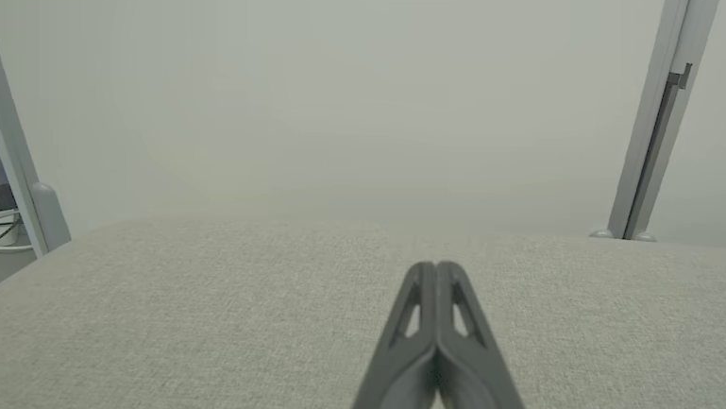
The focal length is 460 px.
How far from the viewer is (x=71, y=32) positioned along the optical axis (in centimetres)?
81.4

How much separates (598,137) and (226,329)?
23.33 inches

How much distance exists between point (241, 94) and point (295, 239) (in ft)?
1.345

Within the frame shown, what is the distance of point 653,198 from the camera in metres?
0.679

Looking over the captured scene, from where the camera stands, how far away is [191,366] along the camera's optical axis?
0.952 ft

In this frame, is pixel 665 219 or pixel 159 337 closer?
pixel 159 337

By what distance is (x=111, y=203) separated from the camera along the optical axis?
93.4 cm

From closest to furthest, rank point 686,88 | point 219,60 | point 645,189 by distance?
point 686,88, point 645,189, point 219,60

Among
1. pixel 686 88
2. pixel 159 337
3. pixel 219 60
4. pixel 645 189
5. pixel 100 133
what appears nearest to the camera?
pixel 159 337

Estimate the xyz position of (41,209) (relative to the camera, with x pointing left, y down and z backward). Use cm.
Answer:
(60.0, 1.2, -98.1)

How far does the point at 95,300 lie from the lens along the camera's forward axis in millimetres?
367

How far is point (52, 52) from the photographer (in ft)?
2.743

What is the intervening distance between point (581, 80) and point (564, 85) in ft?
0.081

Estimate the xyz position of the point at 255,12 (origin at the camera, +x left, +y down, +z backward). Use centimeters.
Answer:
(15.0, -27.6, -72.6)

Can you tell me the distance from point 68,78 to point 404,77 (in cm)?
55.2

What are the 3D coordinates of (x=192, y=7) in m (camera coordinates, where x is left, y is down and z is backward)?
(0.243, -0.286, -0.747)

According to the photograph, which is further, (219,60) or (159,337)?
(219,60)

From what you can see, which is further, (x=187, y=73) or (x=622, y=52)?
(x=187, y=73)

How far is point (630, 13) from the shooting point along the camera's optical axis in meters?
0.591

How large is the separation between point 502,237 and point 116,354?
1.039 feet

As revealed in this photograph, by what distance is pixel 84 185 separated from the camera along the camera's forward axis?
933 mm

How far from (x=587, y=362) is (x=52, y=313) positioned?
0.369m

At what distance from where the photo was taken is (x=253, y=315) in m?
0.334
